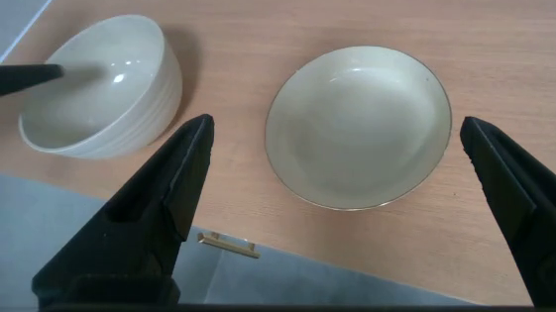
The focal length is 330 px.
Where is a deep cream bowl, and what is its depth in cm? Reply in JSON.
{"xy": [99, 89], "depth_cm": 34.3}
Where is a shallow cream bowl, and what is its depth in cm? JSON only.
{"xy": [358, 129], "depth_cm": 28.2}
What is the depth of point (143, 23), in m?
0.317
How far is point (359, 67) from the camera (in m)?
0.293
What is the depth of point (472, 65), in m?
0.290
